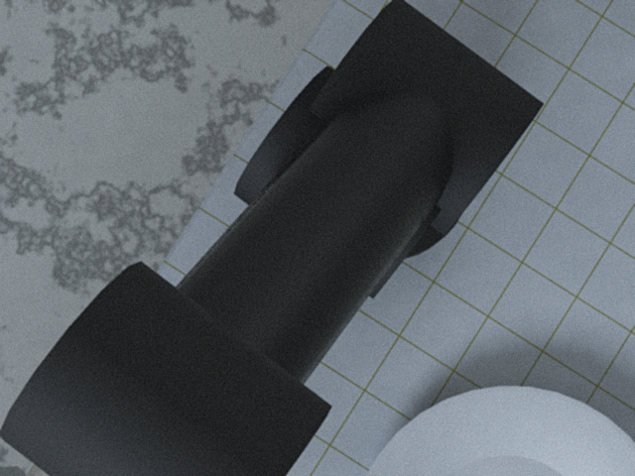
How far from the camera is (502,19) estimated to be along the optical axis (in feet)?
2.02

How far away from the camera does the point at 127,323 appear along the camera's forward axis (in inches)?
11.33

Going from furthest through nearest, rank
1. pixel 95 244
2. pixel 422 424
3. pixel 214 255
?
1. pixel 95 244
2. pixel 422 424
3. pixel 214 255

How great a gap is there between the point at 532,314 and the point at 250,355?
0.33m

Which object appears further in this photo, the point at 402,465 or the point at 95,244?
the point at 95,244

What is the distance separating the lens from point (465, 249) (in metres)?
0.61

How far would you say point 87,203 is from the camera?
126.5 centimetres

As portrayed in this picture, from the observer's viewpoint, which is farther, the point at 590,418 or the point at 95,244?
the point at 95,244

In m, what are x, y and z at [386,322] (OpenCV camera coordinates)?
(0.032, 0.039, 0.605)

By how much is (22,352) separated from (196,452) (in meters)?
1.01

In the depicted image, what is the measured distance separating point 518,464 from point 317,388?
0.10 m

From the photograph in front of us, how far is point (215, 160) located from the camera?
1.27m

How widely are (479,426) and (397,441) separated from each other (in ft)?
0.13

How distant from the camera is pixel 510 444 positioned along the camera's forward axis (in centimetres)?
59.3

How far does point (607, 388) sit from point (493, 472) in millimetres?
66

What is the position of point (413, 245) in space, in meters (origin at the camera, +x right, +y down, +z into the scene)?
(0.030, 0.002, 0.401)

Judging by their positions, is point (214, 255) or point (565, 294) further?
point (565, 294)

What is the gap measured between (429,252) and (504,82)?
21.1cm

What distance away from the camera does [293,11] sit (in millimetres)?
1281

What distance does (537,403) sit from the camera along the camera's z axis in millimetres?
584

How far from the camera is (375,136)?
0.37 metres

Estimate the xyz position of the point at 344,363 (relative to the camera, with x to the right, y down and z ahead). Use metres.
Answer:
(0.013, 0.058, 0.603)

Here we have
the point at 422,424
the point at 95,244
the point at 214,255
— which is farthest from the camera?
the point at 95,244
